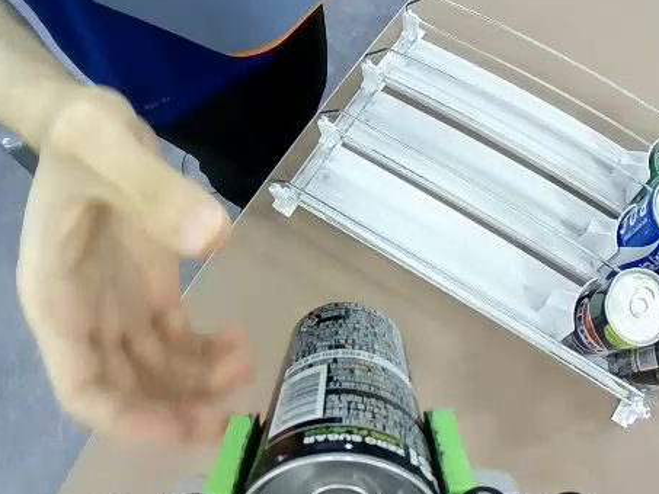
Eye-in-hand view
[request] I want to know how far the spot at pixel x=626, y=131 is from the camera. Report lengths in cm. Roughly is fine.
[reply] approximately 46 cm
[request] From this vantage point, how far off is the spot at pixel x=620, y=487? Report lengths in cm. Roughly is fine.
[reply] approximately 37 cm
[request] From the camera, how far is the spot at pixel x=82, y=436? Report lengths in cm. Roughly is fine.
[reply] approximately 134 cm
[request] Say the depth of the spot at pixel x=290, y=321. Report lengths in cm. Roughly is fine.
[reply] approximately 46 cm
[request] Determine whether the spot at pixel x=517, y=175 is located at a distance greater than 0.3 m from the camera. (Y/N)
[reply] Y
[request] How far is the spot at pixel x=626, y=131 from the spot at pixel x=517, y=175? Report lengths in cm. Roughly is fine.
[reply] approximately 13 cm
